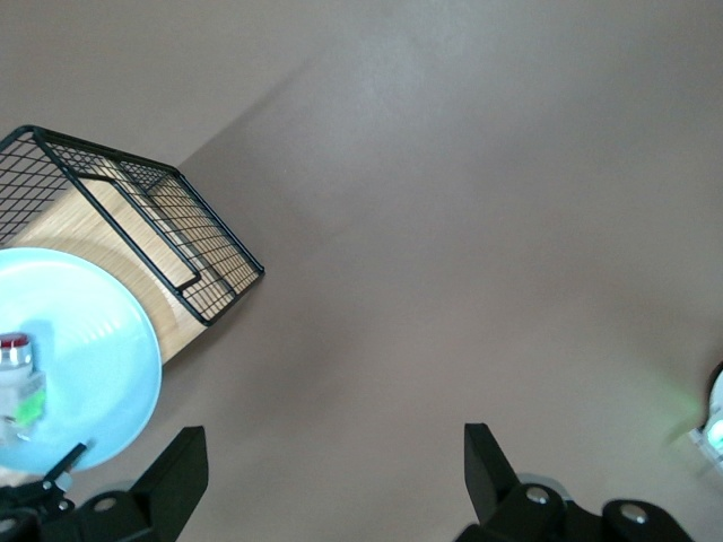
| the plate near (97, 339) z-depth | 13.9 inches |
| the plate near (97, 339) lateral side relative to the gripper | left |
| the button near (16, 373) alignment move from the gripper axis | left: 10.4 inches / down: 1.6 inches |
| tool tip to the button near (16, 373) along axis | 7.0 inches |
